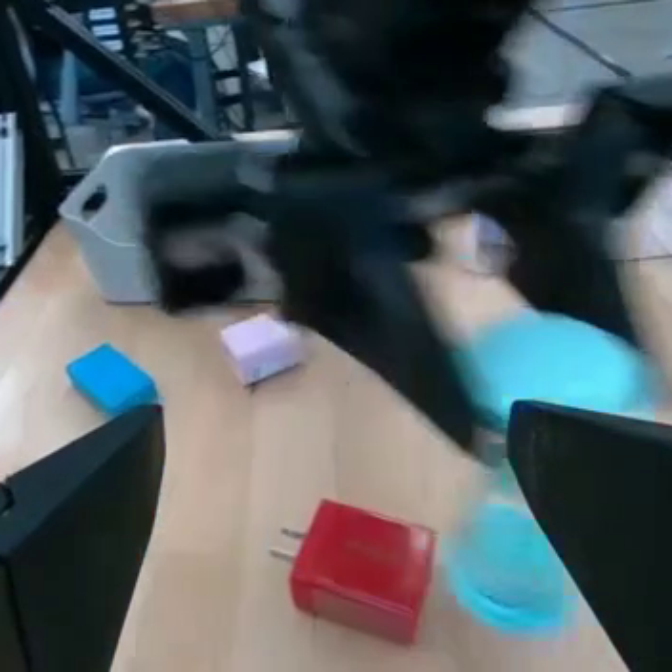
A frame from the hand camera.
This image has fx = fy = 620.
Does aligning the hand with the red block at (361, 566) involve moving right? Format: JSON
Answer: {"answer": true}
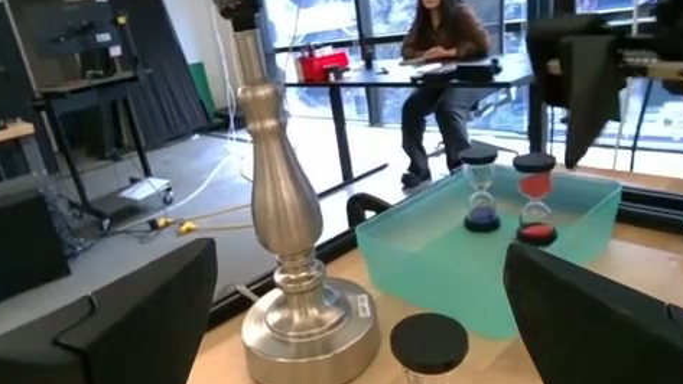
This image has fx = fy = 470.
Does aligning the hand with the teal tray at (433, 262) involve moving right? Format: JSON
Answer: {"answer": true}
